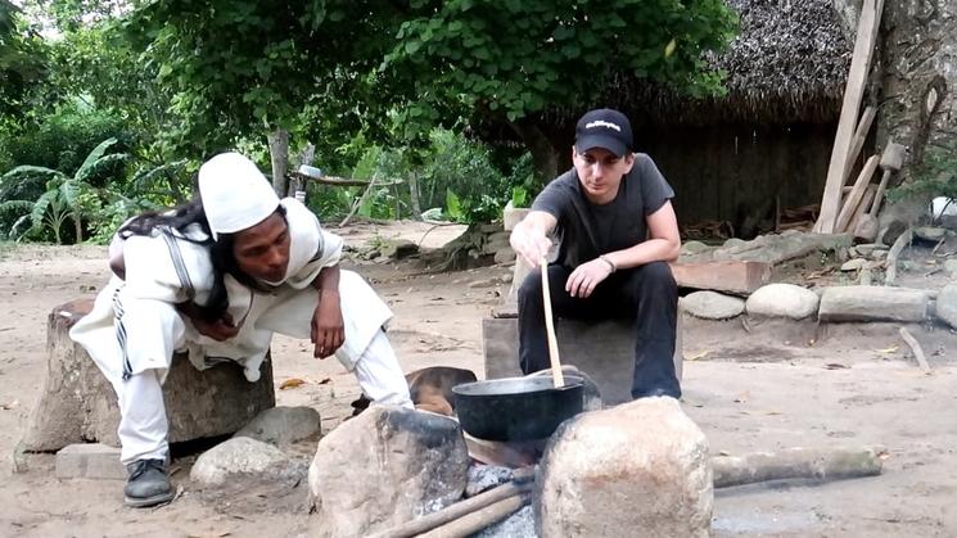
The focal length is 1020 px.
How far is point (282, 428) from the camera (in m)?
3.406
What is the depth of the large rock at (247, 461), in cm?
305.3
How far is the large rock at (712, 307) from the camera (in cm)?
626.2
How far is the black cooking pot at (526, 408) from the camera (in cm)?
242.0
